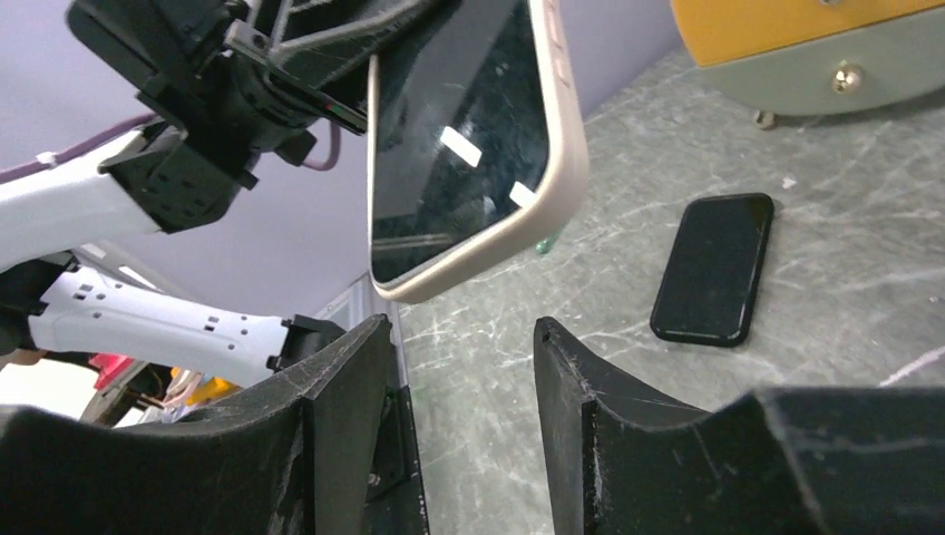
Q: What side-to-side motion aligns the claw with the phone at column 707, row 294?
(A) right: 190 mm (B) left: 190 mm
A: (A)
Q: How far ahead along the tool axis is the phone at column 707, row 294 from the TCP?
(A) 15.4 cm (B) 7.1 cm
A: (A)
